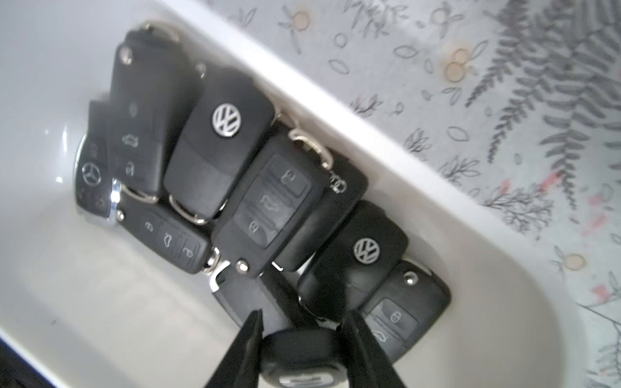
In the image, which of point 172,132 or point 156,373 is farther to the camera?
point 156,373

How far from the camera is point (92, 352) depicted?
0.12m

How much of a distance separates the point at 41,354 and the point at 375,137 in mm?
178

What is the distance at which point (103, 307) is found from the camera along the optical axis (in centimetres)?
13.9

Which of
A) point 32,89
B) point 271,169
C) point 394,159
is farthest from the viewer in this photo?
point 32,89

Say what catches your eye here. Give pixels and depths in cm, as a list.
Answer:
- black car key (299,356): 8.1 cm

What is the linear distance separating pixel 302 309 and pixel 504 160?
0.417 ft

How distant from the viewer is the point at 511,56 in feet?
0.35

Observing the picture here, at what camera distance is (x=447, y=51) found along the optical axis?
0.359 ft

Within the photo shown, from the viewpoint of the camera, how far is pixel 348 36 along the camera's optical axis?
115 millimetres

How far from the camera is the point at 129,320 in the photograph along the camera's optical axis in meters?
0.14

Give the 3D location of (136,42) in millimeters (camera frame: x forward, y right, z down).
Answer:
(98, -76, -62)

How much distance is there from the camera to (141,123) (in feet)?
0.34

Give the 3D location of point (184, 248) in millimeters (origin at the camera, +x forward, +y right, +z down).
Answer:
(134, -75, 30)

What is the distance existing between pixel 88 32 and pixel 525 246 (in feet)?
0.90

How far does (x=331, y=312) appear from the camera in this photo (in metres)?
0.13

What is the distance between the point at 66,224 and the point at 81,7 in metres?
0.13

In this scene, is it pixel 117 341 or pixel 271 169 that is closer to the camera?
pixel 271 169
